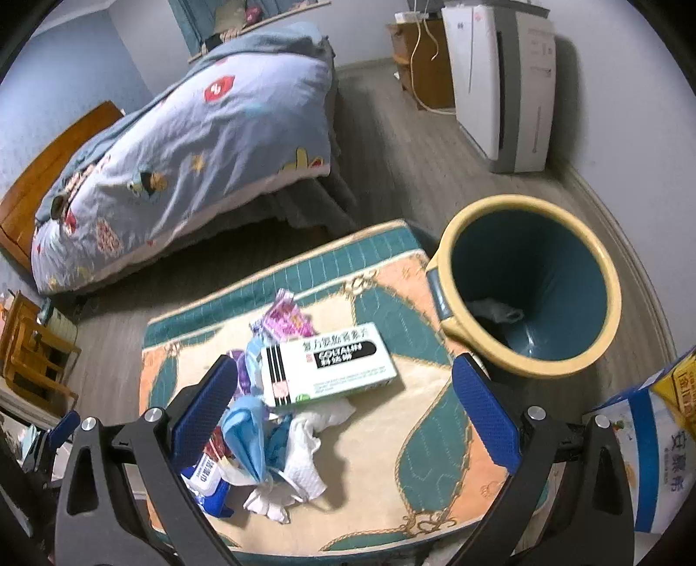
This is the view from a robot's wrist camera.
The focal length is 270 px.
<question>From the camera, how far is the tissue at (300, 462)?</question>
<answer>196 millimetres.</answer>
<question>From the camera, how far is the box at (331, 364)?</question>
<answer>256 millimetres.</answer>
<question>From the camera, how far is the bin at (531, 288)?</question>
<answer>406 millimetres.</answer>
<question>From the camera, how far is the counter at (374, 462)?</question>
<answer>223 millimetres.</answer>
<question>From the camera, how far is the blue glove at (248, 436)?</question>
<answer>189 millimetres.</answer>
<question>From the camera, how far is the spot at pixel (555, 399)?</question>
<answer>362 millimetres.</answer>
